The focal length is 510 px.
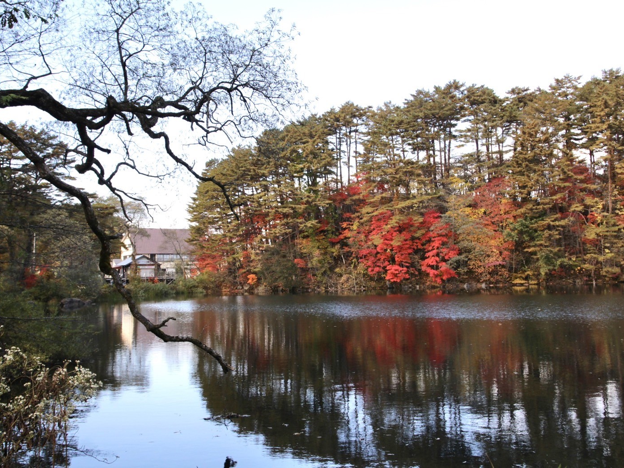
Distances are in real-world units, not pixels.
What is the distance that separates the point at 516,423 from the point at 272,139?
501cm

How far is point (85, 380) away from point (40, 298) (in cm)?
1879

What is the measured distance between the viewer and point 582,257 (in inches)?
1143

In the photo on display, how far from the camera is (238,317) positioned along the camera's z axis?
21.5 metres

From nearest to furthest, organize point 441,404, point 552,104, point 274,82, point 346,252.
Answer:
1. point 274,82
2. point 441,404
3. point 552,104
4. point 346,252

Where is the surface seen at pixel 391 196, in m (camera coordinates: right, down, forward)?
(5.06, -2.40, 32.19)

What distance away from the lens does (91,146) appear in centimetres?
457

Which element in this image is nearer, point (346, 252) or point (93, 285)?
point (93, 285)

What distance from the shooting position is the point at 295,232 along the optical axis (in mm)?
34937

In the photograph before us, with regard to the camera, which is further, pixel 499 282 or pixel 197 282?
pixel 197 282

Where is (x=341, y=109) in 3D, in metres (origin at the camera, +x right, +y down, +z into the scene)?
(2.09, -8.91, 36.34)

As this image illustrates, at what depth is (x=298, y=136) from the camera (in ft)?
86.1

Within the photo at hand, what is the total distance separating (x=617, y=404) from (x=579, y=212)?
25.3 meters

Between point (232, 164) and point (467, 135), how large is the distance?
87.9 feet

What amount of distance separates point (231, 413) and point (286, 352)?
5.11 metres

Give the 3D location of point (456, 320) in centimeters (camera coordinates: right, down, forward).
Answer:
(492, 294, 1730)

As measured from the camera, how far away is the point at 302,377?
1008 cm

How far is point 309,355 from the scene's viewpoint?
12.3 metres

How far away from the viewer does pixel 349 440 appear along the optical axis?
6.54 meters

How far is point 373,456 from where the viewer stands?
598 cm

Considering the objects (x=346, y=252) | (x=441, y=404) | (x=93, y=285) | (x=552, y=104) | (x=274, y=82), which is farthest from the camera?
(x=346, y=252)

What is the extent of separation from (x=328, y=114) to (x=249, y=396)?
2969cm

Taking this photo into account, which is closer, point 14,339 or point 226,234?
point 14,339
